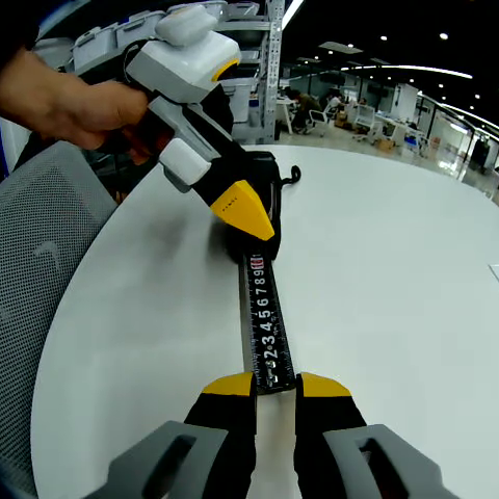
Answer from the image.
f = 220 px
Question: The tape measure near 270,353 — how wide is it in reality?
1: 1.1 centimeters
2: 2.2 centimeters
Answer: 2

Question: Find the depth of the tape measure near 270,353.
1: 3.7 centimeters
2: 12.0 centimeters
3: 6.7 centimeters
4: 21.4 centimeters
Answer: 2

